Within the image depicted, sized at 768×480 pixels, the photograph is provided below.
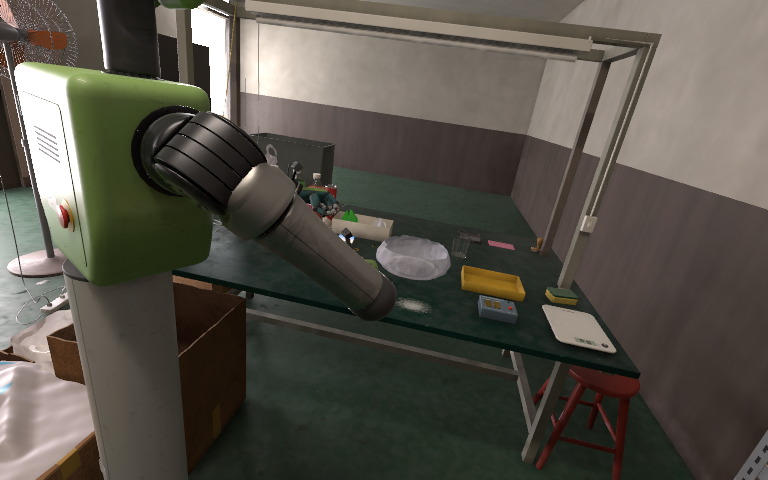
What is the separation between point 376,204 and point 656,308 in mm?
3558

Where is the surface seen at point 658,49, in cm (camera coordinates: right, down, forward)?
(197.3, -136.9, 259.9)

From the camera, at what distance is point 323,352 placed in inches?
79.85

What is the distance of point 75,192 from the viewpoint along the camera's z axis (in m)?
0.471

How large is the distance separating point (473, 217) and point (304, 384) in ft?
12.758

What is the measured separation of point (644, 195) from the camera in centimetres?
241.3

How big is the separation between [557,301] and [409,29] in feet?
3.590

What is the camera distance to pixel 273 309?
2.352m

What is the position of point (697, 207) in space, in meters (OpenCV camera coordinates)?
(1.648, -0.171, 1.901)

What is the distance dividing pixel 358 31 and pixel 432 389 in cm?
166.4

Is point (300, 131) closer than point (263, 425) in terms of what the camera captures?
No

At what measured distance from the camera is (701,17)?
2179 mm

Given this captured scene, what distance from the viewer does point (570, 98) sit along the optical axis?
4409mm

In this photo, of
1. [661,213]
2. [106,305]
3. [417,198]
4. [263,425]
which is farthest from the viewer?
[417,198]

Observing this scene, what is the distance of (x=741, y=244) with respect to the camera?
62.55 inches

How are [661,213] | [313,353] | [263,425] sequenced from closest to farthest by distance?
[263,425] → [313,353] → [661,213]

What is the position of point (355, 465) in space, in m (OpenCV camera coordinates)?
(-0.113, 0.892, 1.430)

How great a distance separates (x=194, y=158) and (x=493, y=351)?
2196mm

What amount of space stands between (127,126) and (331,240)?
0.298m

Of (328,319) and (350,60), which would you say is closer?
(328,319)

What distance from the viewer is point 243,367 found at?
1.580 m

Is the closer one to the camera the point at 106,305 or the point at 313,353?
the point at 106,305

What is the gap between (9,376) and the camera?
1091 mm
